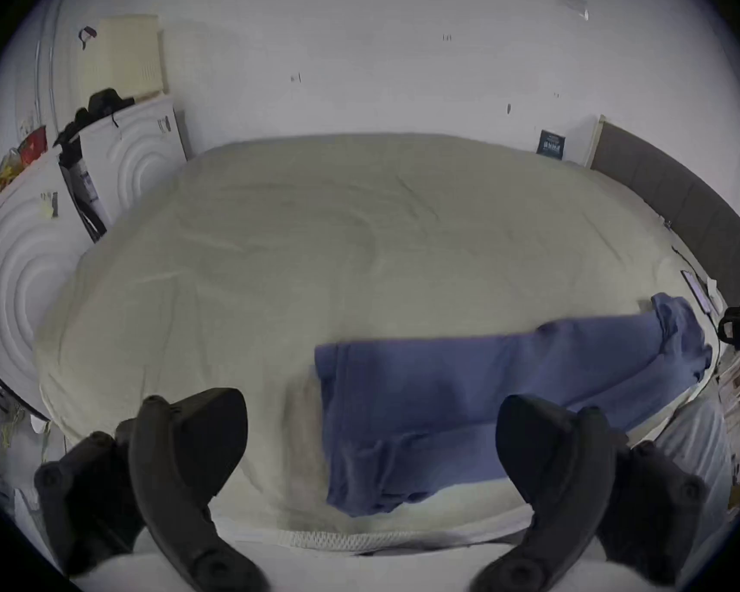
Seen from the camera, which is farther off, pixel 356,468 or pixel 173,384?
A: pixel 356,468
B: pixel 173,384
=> B: pixel 173,384
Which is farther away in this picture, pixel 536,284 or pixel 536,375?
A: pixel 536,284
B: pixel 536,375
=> A: pixel 536,284
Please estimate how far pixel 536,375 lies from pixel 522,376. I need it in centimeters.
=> 1.7 centimeters.
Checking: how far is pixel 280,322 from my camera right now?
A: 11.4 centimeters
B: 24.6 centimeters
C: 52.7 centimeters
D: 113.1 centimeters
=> B: 24.6 centimeters
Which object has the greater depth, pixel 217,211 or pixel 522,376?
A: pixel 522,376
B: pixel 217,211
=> B: pixel 217,211
